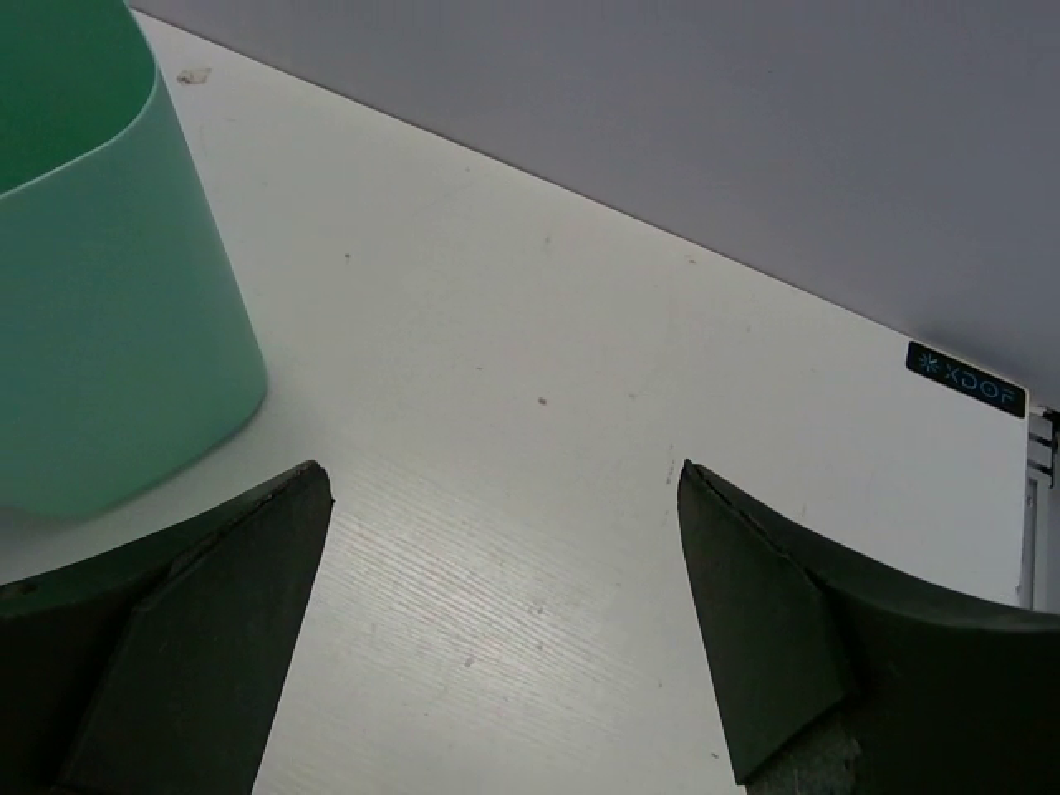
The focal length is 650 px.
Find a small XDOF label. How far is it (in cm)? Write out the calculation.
Position in the image: (966, 383)
Opposite edges: (908, 354), (1026, 406)
Size in pixels = √((1026 − 908)² + (406 − 354)²) = 129 px
Real size ≈ 11.1 cm
Distance from the camera = focal length × real size ÷ size in pixels = 650 × 11.1 ÷ 129 = 55.9 cm
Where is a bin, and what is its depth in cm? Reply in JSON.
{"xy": [100, 282], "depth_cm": 27.5}
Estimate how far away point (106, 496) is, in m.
0.406
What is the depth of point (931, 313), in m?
0.553
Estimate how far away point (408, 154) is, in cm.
60.3
